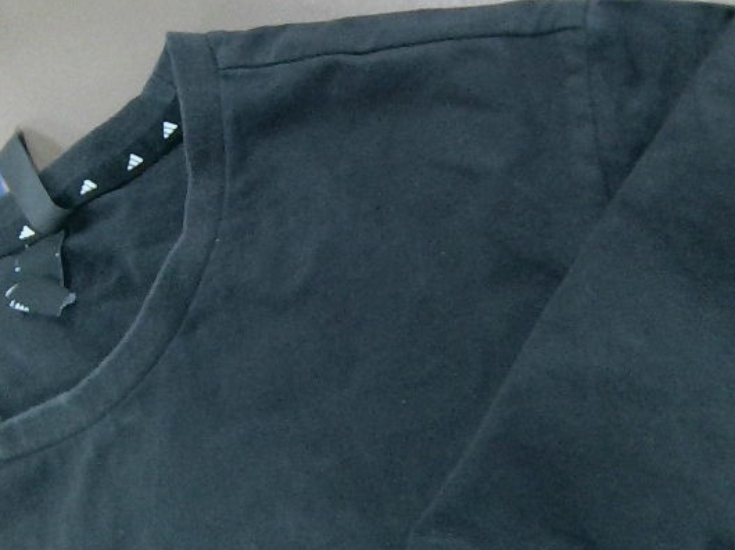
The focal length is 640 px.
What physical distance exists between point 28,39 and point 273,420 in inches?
7.45

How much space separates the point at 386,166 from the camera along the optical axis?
0.214 meters

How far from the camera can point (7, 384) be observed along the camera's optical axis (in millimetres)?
249

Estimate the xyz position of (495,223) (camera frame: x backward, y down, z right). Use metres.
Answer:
(-0.202, -0.016, 0.040)

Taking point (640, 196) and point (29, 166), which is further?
point (29, 166)

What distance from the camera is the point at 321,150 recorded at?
0.722 feet

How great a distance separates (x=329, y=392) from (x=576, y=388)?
0.078m

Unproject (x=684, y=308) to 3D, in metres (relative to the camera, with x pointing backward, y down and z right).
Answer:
(-0.178, 0.009, 0.087)

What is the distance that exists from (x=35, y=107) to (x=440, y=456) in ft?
0.690

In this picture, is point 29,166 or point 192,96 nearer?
point 192,96

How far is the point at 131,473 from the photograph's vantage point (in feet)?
0.747

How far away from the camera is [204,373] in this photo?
0.223 meters

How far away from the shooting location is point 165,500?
0.224m

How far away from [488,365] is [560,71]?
0.309 ft

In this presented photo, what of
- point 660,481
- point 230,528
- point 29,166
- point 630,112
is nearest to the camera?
point 660,481

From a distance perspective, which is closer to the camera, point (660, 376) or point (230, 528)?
point (660, 376)

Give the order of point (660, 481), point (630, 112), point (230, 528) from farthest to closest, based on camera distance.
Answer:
1. point (230, 528)
2. point (630, 112)
3. point (660, 481)

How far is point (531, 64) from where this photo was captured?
203 mm

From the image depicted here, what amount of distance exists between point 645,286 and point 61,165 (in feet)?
0.691

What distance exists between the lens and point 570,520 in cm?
17.8

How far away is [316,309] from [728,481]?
0.128 metres

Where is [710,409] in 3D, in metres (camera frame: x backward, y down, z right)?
(-0.170, 0.036, 0.091)

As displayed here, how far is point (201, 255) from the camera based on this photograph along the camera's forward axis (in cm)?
22.7
